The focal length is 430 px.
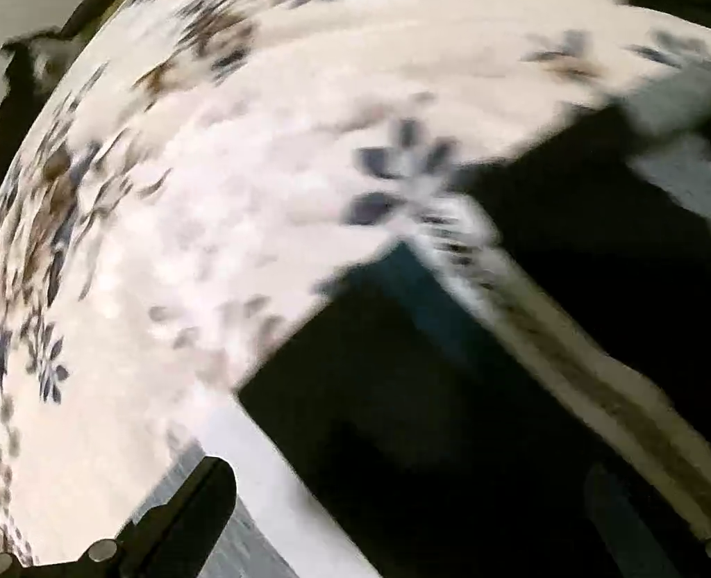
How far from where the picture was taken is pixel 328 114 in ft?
0.815

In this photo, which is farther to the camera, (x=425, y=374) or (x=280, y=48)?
(x=280, y=48)

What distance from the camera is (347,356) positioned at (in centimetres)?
18.3

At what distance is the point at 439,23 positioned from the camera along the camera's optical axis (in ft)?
0.817

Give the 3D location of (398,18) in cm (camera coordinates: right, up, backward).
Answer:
(2.5, 19.8, -26.6)

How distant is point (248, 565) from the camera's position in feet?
0.545

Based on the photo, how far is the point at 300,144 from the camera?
0.808 ft

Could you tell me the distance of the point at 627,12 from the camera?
7.38 inches

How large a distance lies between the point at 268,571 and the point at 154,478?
0.285ft

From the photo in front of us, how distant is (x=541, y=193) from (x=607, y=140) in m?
0.046

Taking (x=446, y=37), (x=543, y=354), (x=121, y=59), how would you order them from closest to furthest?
1. (x=543, y=354)
2. (x=446, y=37)
3. (x=121, y=59)

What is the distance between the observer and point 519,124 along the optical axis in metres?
0.195

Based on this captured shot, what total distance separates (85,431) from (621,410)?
1.010 ft

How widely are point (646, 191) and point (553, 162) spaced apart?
0.146ft

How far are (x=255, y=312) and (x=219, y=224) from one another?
0.068 meters

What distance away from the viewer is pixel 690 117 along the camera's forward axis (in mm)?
151

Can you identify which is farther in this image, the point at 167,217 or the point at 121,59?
the point at 121,59

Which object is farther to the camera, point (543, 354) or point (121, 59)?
point (121, 59)

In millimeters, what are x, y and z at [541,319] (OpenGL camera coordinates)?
(72, -11, -154)

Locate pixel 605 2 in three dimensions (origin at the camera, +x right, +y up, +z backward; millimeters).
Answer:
(152, 194, -196)

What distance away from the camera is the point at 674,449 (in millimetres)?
115

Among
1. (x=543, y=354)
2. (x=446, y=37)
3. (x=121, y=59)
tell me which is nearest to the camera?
(x=543, y=354)

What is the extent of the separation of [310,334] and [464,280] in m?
0.073
